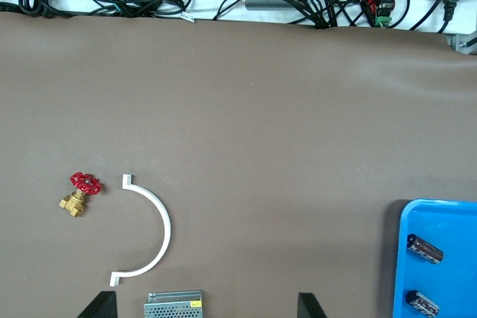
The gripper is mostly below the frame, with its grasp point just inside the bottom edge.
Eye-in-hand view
### Along the viewing direction, how far away is the perforated metal box at [173, 312]? Use millimeters. Digits only.
522

### Quick one: lateral offset from the jaws to the perforated metal box at [173, 312]? Use millimeters.
80 left

